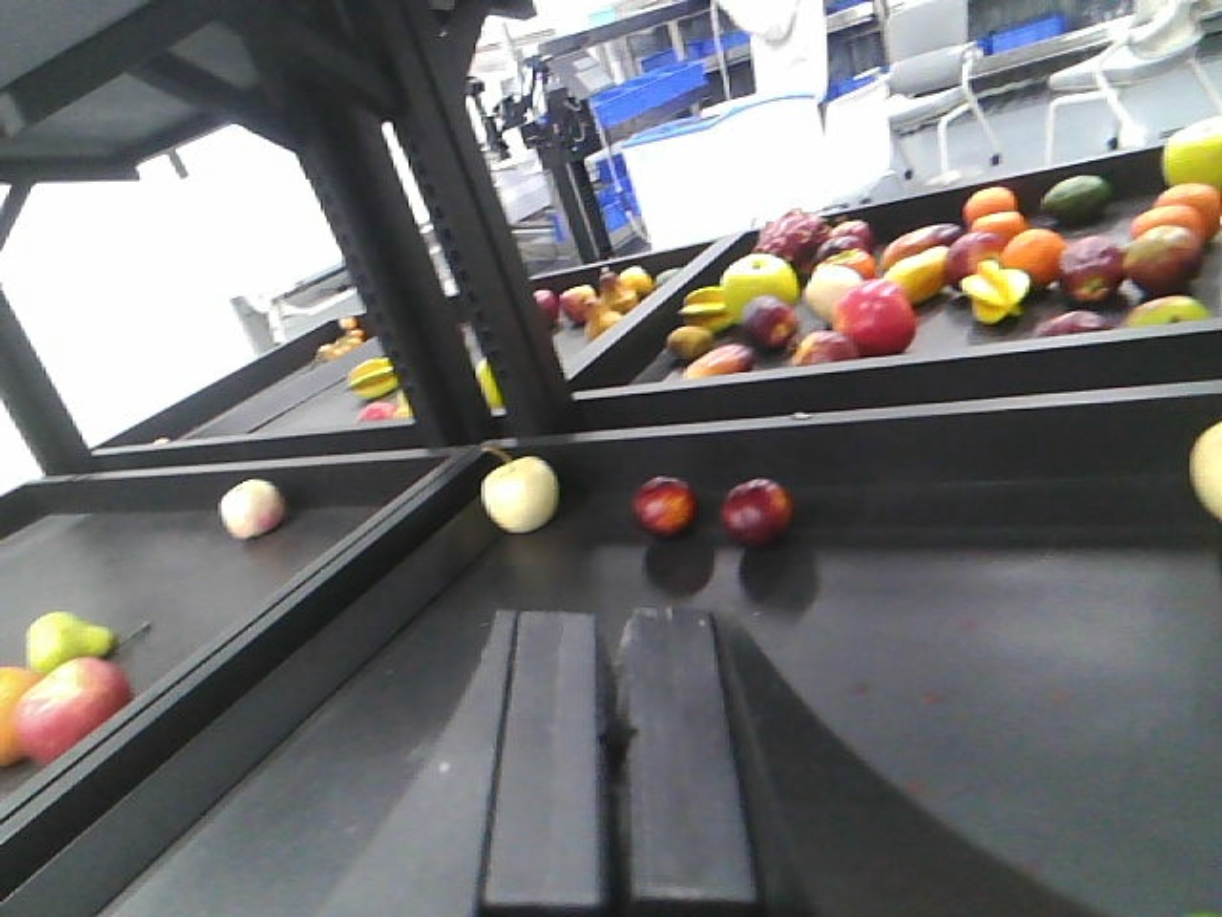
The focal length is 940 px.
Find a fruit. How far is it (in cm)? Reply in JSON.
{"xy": [757, 507], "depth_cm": 82.4}
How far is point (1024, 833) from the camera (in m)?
0.499
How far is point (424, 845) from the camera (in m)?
0.080
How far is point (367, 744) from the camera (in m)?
0.764
